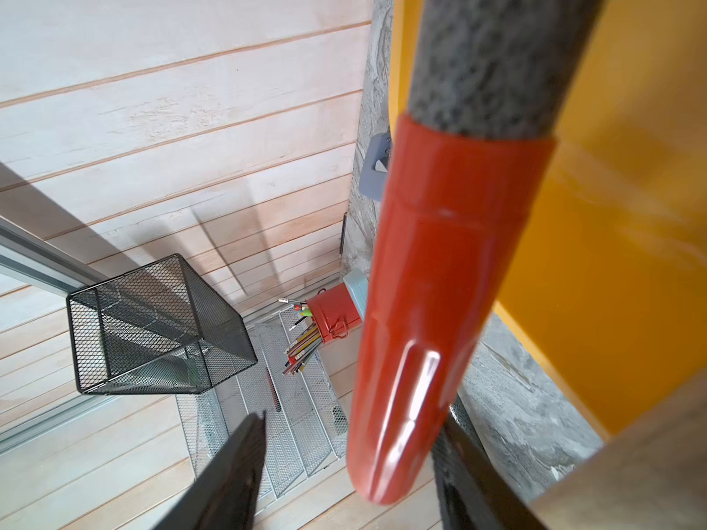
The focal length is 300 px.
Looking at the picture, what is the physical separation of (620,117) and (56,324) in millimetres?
686

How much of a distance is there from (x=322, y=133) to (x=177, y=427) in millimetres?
743

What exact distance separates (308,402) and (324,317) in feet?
0.793

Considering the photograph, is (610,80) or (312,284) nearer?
(610,80)

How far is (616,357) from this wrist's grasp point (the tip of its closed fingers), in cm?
9.7

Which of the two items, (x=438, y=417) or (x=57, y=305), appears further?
(x=57, y=305)

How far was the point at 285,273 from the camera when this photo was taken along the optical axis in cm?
69.5

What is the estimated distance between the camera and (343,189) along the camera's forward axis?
1.682 ft

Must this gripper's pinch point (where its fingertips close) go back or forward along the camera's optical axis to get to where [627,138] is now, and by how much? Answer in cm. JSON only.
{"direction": "forward", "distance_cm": 2.4}

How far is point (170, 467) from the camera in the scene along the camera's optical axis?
0.695 meters

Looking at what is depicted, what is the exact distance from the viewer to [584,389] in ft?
0.346

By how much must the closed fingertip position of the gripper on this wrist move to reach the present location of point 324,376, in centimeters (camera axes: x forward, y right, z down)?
(61.3, -7.0, 19.9)

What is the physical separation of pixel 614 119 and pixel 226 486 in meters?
0.178

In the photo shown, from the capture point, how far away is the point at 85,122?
0.822 feet

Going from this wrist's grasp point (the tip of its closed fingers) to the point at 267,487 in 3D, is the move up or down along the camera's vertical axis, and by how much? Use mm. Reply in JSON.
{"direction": "down", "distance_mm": 406}

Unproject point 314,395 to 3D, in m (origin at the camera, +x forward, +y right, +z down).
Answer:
(0.708, -0.094, 0.288)

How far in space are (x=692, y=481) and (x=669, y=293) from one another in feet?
0.273

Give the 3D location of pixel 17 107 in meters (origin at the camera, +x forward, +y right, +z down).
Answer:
(0.222, -0.259, -0.113)

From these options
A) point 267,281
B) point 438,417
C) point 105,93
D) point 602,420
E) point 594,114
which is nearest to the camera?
point 438,417

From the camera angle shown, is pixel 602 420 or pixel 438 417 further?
pixel 602 420

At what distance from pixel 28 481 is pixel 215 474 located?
0.998m

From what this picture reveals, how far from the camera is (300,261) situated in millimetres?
673

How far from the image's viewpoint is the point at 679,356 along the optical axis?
101 mm

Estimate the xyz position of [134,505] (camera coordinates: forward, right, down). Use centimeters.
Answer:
(66.5, -49.4, 50.6)

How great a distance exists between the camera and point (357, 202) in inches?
18.07

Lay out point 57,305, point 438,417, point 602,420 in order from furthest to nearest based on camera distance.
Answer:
point 57,305 > point 602,420 > point 438,417

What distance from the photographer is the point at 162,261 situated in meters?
0.363
